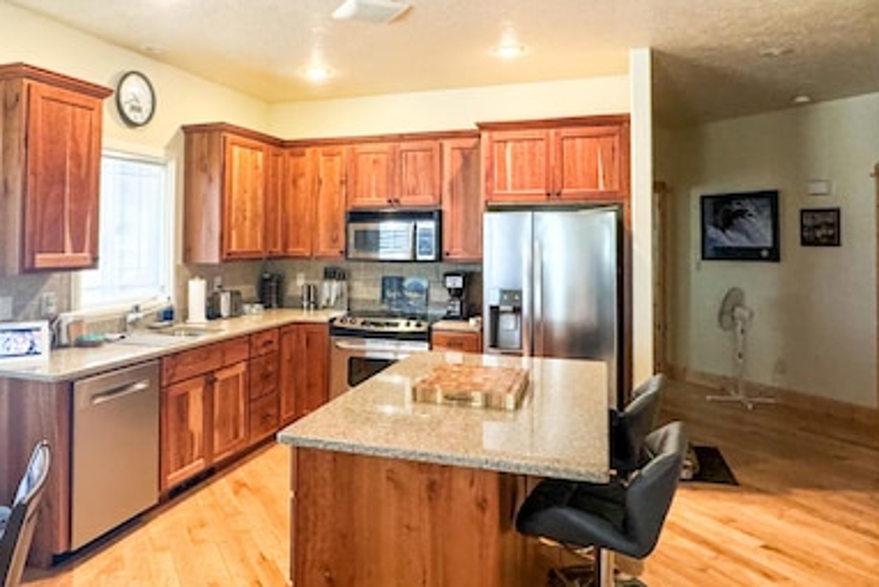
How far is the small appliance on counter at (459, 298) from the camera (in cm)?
548.0
